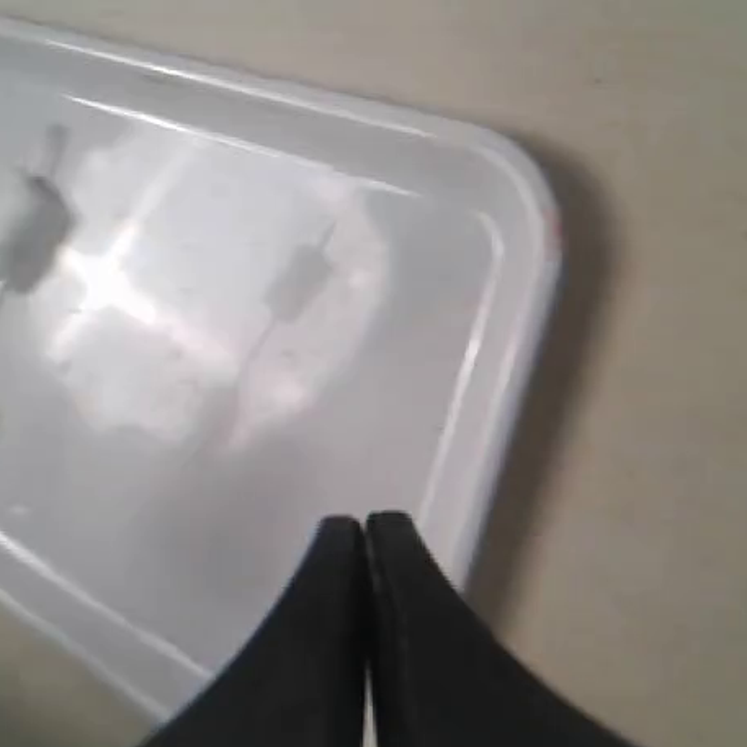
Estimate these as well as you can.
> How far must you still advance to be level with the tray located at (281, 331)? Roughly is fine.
5 inches
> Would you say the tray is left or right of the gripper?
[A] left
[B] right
[A]
